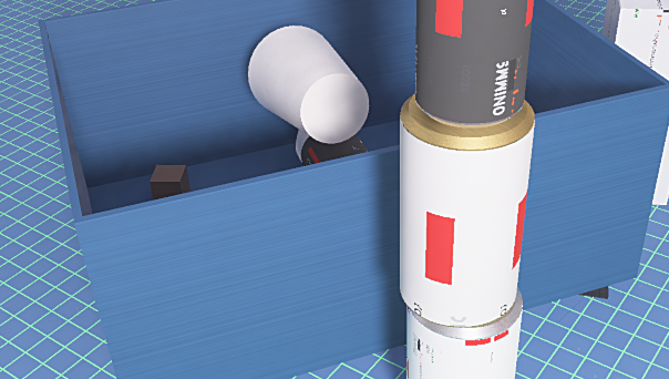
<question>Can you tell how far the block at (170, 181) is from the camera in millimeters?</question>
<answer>768</answer>
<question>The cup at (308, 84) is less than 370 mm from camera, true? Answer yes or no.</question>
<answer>No</answer>
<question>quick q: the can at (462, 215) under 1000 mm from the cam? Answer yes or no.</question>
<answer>Yes</answer>
